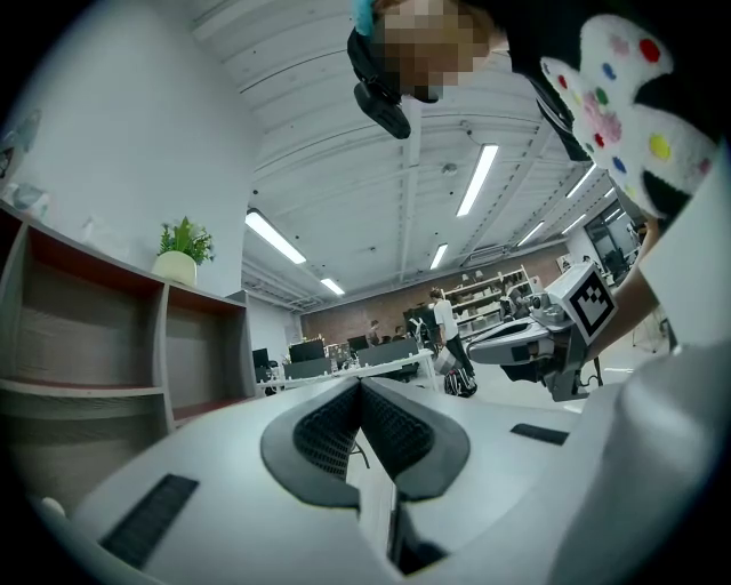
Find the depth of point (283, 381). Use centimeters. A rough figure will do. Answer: 233 centimeters
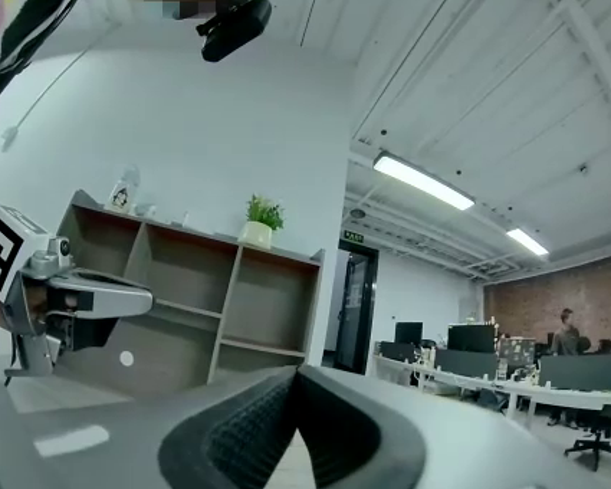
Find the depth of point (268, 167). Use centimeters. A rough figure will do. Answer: 87 centimeters
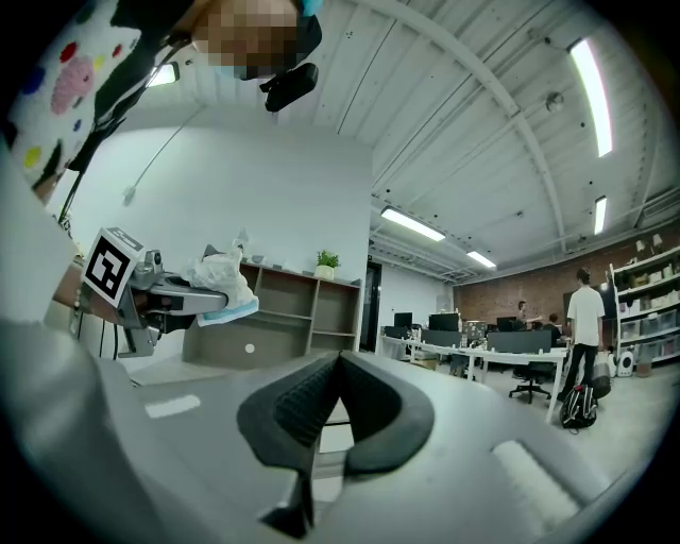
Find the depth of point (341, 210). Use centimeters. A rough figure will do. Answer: 117 centimeters
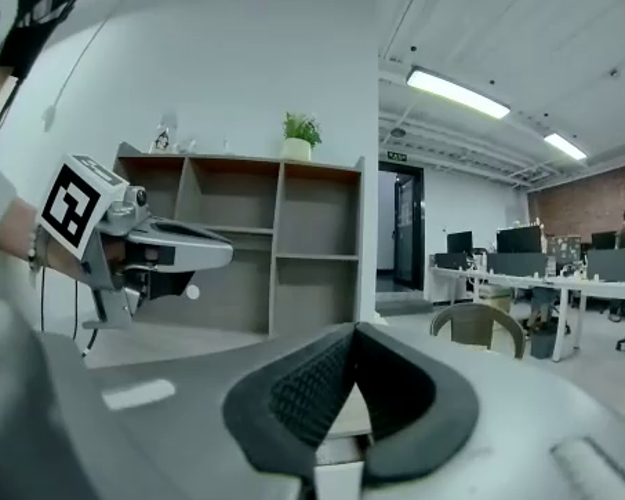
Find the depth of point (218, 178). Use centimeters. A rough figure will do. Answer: 72 centimeters
